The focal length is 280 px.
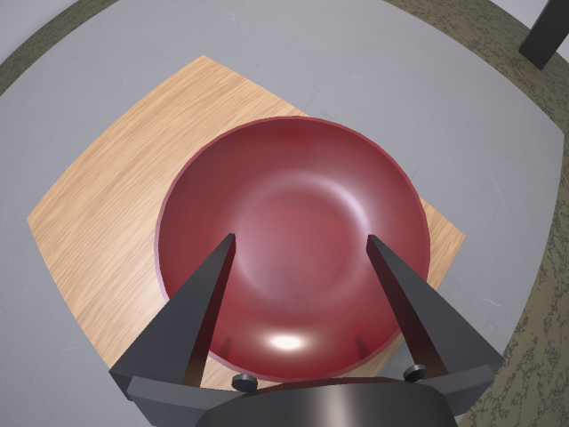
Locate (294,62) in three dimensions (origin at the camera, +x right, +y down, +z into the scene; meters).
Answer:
(0.011, -0.155, 0.257)

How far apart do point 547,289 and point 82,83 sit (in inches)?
75.25

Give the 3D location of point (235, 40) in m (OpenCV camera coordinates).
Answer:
(-0.057, -0.199, 0.274)

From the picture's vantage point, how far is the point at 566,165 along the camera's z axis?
126.9 centimetres

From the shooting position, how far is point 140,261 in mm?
184

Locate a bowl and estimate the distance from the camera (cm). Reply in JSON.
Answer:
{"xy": [293, 244], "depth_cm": 18.5}

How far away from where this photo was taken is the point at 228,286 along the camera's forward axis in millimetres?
173

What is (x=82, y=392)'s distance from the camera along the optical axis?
0.144 metres

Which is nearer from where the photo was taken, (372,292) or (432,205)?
(372,292)

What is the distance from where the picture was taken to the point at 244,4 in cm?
30.9

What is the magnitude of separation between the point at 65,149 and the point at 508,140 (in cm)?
48.0

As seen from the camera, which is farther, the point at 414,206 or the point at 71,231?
the point at 71,231

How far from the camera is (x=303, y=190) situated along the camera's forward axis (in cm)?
19.9

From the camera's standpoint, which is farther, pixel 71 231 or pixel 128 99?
pixel 128 99

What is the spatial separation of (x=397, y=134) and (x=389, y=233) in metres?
0.100

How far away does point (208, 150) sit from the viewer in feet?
0.594

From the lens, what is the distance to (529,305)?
958mm

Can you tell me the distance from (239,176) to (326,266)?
0.087 meters
